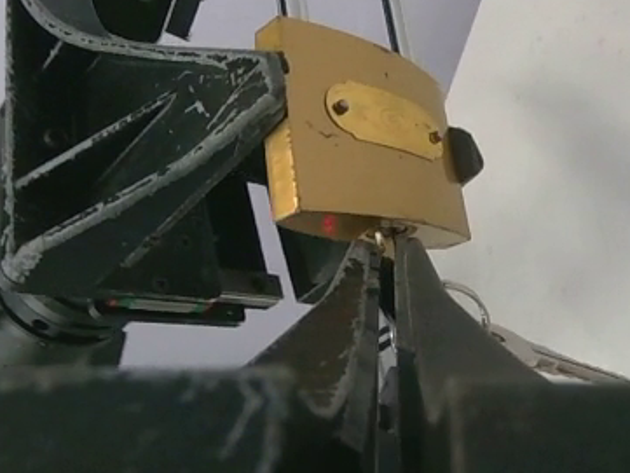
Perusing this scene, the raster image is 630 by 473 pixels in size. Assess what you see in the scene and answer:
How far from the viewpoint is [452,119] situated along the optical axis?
0.57 meters

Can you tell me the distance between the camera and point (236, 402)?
1.38 inches

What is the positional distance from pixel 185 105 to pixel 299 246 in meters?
0.08

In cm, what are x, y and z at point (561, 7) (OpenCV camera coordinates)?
(15.3, -14.2, 39.9)

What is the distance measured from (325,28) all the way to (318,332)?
80 mm

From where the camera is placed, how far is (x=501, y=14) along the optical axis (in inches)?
20.01

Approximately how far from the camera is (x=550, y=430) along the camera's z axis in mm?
32

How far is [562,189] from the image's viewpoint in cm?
34.5

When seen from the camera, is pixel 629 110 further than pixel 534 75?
No

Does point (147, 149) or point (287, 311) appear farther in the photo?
point (287, 311)

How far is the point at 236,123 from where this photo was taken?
0.447 feet

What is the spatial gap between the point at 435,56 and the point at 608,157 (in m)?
0.38

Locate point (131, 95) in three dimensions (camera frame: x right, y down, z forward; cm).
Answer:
(-4.5, -3.5, 17.1)

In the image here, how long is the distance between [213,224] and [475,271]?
25.0 centimetres

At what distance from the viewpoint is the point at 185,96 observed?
0.501ft

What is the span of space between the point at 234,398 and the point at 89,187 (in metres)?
0.15

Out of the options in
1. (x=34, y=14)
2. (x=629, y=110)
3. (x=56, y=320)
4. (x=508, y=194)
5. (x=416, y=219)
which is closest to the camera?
(x=416, y=219)

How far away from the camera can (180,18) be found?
273mm

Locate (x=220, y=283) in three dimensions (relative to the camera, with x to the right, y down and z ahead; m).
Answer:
(-0.027, 0.014, 0.207)

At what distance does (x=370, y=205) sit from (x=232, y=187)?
0.10m

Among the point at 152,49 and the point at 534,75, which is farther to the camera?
the point at 534,75

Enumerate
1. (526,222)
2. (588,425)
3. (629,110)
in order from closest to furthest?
1. (588,425)
2. (629,110)
3. (526,222)

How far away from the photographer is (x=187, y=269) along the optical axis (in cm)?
20.2
